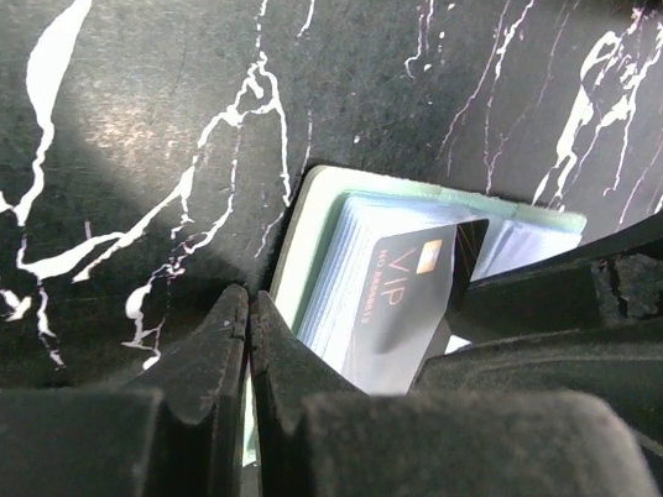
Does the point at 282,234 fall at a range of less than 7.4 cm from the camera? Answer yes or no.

No

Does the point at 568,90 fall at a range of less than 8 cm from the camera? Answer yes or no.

No

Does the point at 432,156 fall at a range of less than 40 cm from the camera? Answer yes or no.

Yes

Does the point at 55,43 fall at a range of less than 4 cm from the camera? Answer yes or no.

No

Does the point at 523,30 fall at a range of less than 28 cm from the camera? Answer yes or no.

Yes

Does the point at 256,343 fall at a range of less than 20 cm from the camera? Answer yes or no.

Yes

